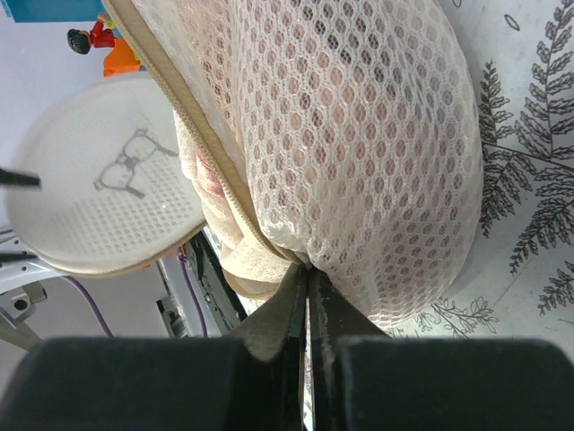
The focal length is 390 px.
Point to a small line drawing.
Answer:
(126, 166)

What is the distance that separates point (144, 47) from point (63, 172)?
0.781 feet

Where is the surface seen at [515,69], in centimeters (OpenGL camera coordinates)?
(5.5, 3.5, -9.0)

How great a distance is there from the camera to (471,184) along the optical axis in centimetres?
10.3

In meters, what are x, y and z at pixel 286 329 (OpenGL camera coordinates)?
(0.000, -0.024, -0.082)

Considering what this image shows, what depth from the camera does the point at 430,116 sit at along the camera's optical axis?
0.098 m

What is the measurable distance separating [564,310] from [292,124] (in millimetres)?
86

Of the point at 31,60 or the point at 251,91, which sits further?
the point at 31,60

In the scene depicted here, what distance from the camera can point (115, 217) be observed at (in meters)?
0.291

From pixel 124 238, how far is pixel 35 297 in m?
0.910

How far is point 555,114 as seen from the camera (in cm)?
8.5

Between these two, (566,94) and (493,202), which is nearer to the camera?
(566,94)

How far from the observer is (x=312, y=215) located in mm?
102

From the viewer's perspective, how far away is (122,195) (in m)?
0.299

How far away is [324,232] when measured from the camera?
0.341ft

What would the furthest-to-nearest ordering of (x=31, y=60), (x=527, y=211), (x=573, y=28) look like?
(x=31, y=60) > (x=527, y=211) > (x=573, y=28)

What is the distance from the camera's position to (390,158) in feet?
0.327

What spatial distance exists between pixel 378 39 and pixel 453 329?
101mm
